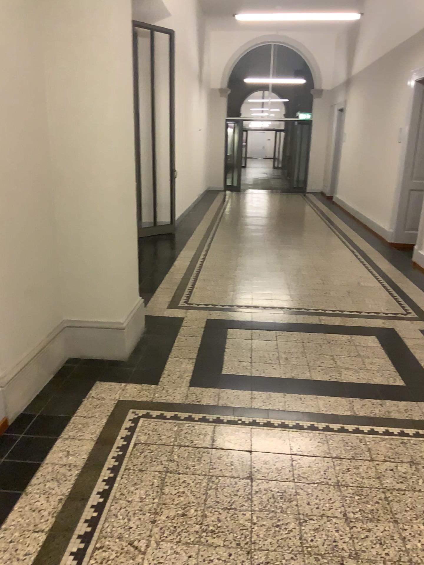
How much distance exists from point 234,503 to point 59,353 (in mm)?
1663

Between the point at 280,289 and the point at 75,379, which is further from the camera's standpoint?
the point at 280,289

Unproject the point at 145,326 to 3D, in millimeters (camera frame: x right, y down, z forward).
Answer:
(-549, 423, 3936)

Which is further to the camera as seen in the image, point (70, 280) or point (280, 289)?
point (280, 289)

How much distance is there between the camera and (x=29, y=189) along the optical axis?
2.68 meters

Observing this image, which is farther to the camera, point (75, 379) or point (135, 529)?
point (75, 379)

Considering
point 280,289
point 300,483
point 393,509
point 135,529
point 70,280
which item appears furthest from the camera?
point 280,289

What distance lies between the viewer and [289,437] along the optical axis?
2.52 m

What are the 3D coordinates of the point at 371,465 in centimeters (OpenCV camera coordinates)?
(78, 93, 230)

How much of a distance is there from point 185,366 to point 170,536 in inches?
58.1

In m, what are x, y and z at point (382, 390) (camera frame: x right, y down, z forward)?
(1.09, 0.73, 3.00)

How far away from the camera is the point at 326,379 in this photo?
3.14 meters

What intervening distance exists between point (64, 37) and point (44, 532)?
2.65 metres

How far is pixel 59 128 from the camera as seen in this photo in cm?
295

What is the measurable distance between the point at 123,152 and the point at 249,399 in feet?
5.76

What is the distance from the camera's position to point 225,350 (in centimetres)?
353

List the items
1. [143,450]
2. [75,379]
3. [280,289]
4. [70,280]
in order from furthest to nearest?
1. [280,289]
2. [70,280]
3. [75,379]
4. [143,450]

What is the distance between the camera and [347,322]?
4.11 metres

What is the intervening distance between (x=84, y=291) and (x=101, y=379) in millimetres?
640

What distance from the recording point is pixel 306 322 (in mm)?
4098

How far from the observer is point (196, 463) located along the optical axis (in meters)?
2.28

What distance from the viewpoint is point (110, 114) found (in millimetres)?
2938

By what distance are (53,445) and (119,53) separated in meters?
2.28
